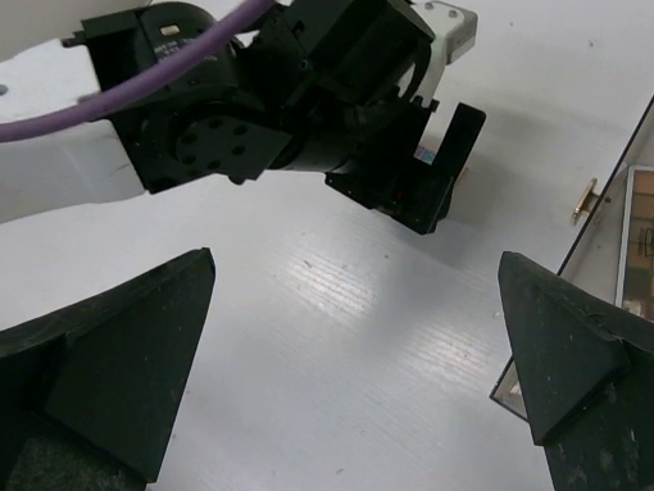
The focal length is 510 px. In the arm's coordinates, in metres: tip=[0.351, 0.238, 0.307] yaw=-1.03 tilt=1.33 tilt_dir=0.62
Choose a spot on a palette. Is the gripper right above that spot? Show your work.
Palette: pixel (653, 291)
Spot straight below the gripper: (477, 373)
Offset right in the picture: about 0.136 m
Offset up in the picture: about 0.053 m
Picture right, in the arm's axes = (cos(yaw), sin(yaw)) = (cos(-1.03), sin(-1.03)) = (0.515, -0.857)
Picture up, in the arm's axes = (-sin(yaw), cos(yaw)) = (0.857, 0.515)
Move = offset right * picture right + offset up * picture up = 0.136 * (0.515, -0.857) + 0.053 * (0.857, 0.515) = (0.115, -0.089) m
New position = tip + move = (0.351, 0.238) + (0.115, -0.089) = (0.466, 0.149) m
Length of the move = sqrt(0.115^2 + (-0.089)^2) = 0.145 m
Lined up (within 0.02 m)? 0.145 >= 0.02, so no
